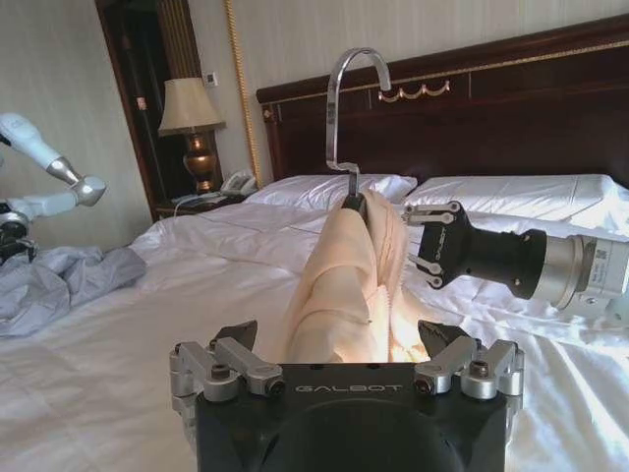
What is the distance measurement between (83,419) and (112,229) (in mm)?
3242

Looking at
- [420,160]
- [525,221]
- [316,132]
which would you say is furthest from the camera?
[316,132]

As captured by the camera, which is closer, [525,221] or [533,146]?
[525,221]

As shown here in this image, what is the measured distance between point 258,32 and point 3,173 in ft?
7.12

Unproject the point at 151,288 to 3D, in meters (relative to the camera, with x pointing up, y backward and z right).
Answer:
(-0.139, -1.134, -0.485)

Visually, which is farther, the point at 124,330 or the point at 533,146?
the point at 533,146

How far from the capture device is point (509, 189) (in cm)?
137.7

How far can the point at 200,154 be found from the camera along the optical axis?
8.358ft

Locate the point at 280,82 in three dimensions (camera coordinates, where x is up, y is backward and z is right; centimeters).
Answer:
(93.7, -227.0, -21.3)

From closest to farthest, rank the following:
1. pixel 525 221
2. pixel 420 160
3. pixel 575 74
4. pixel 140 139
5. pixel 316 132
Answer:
pixel 525 221 → pixel 575 74 → pixel 420 160 → pixel 316 132 → pixel 140 139

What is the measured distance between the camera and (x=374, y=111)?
1.92 metres

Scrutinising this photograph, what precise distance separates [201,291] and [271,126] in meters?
1.53

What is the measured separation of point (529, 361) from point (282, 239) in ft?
2.46

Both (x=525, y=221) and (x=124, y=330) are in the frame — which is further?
(x=525, y=221)

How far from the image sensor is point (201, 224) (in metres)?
1.51

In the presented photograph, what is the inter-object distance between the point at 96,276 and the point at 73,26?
2.98 m

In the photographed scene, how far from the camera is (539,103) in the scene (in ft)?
4.89

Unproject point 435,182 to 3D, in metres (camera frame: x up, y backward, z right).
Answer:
(0.249, -1.635, 0.504)

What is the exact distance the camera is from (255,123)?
2505 mm

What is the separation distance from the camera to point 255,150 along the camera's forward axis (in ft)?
8.44

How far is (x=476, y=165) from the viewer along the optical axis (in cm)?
171.4

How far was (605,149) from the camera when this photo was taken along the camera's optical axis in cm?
141.5

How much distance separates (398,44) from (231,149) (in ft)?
4.53
